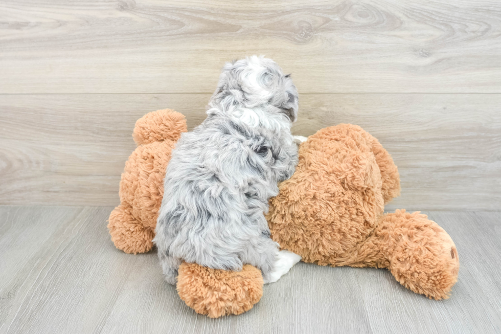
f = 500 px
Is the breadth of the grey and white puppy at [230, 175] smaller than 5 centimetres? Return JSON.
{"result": false}
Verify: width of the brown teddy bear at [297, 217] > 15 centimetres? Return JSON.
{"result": true}
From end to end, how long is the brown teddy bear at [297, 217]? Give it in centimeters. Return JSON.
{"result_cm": 41.5}
